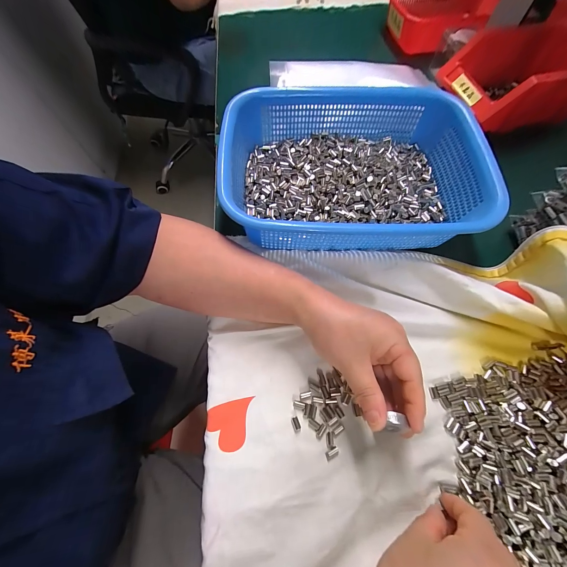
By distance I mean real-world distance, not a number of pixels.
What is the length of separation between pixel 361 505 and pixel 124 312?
1.277 feet

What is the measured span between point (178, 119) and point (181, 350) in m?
0.928

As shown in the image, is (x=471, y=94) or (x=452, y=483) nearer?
(x=452, y=483)

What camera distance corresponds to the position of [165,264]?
0.236 metres

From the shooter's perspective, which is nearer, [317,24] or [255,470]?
[255,470]

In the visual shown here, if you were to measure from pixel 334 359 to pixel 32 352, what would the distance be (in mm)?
212

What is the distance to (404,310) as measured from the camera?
268mm

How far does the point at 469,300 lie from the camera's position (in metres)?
0.258

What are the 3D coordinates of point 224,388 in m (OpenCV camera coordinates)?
(-0.057, 0.102, 0.250)

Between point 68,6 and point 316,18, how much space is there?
662 millimetres

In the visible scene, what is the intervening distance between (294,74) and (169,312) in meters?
0.440

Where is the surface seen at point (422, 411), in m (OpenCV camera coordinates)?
(0.104, 0.096, 0.193)

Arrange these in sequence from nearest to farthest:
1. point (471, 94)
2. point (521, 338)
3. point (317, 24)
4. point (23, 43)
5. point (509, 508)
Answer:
point (509, 508)
point (521, 338)
point (471, 94)
point (317, 24)
point (23, 43)

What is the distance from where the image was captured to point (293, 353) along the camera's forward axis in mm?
264

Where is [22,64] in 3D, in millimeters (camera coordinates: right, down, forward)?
(-840, -706, 830)

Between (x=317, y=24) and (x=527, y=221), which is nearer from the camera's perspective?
(x=527, y=221)

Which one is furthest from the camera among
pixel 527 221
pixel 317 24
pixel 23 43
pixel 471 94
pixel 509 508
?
pixel 23 43

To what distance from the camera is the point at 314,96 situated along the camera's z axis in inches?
12.67

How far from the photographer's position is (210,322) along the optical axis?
275 mm

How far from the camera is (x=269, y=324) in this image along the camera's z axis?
0.267 m

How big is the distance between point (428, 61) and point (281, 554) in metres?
0.696

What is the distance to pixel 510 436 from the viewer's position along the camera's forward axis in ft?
0.748

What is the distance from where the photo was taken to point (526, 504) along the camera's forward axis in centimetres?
20.7
